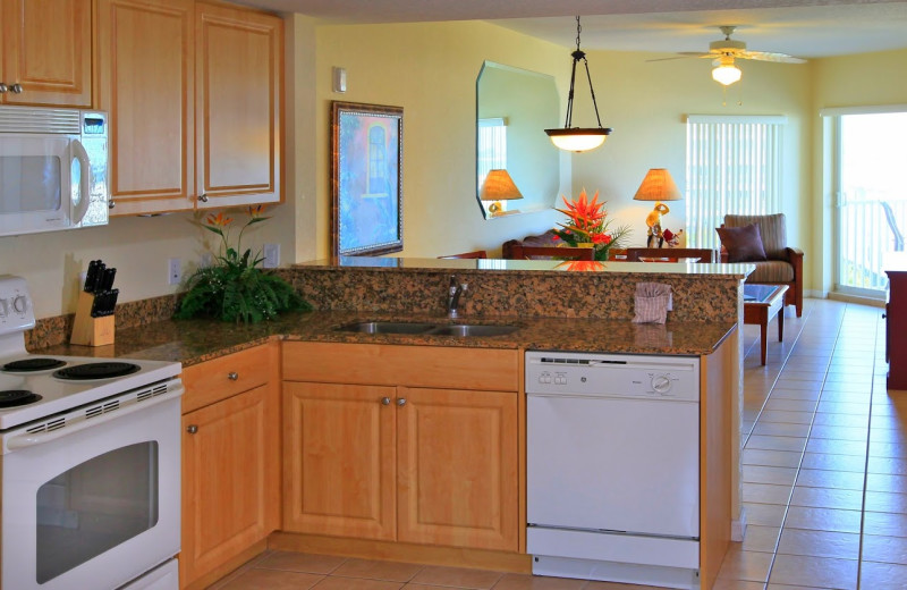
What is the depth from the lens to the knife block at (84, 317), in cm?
364.8
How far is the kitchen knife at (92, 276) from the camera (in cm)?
370.1
